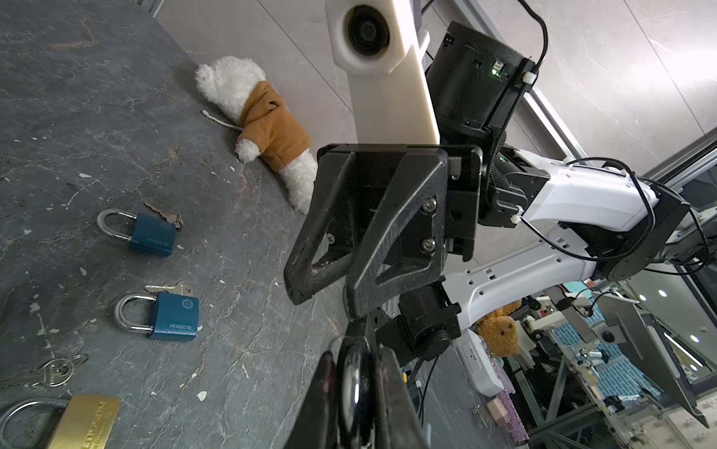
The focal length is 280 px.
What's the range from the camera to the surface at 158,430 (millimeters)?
Close to 210 millimeters.
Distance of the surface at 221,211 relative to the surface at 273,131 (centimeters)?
Roughly 20.4 centimeters.
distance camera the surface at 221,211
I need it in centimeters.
Somewhere near 38.9 centimeters.
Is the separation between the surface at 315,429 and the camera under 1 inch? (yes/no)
no
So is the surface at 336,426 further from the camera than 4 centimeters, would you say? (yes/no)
yes
